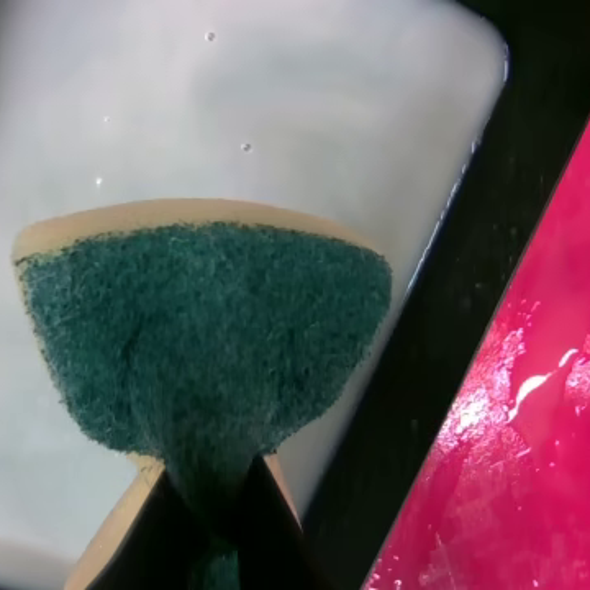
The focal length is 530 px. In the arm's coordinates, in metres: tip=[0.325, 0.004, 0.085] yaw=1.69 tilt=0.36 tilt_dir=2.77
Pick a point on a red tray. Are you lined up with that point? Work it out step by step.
Red tray: at (576, 494)
Going straight down, the gripper lands at: (169, 354)
Error right in the image ≈ 0.177 m
Error up in the image ≈ -0.070 m
Image right, in the arm's axes = (cos(yaw), sin(yaw)) = (cos(1.69), sin(1.69)) = (-0.119, 0.993)
Image up, in the arm's axes = (-sin(yaw), cos(yaw)) = (-0.993, -0.119)
Move = error right · image right + error up · image up = 0.177 · (-0.119, 0.993) + (-0.070) · (-0.993, -0.119) = (0.048, 0.184) m
Goal = tip + move = (0.325, 0.004) + (0.048, 0.184) = (0.373, 0.188) m
Length of the move = √(0.048² + 0.184²) = 0.190 m
Lined up (within 0.02 m)? 0.190 ≥ 0.02, so no
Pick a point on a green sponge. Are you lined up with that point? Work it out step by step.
Green sponge: at (208, 308)
Going straight down, the gripper lands at: (169, 354)
Error right in the image ≈ -0.001 m
Error up in the image ≈ 0.032 m
Image right, in the arm's axes = (cos(yaw), sin(yaw)) = (cos(1.69), sin(1.69)) = (-0.119, 0.993)
Image up, in the arm's axes = (-sin(yaw), cos(yaw)) = (-0.993, -0.119)
Move = error right · image right + error up · image up = -0.001 · (-0.119, 0.993) + 0.032 · (-0.993, -0.119) = (-0.032, -0.005) m
Goal = tip + move = (0.325, 0.004) + (-0.032, -0.005) = (0.293, -0.001) m
Length of the move = √((-0.032)² + (-0.005)²) = 0.032 m
Lined up (within 0.02 m)? 0.032 ≥ 0.02, so no
